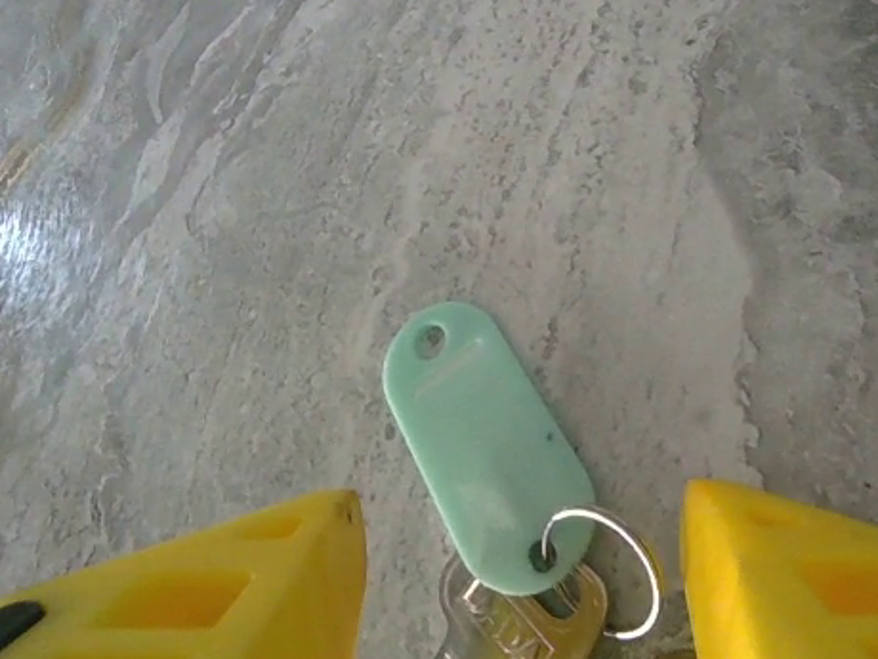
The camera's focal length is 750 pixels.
Not the length, the width: how wide is the mint-green key tag? Give it in mm. Answer: 22 mm
What is the longest measurement of the mint-green key tag? Give it in mm. Answer: 48 mm
What is the depth value of the mint-green key tag? Give it in mm. Answer: 110 mm
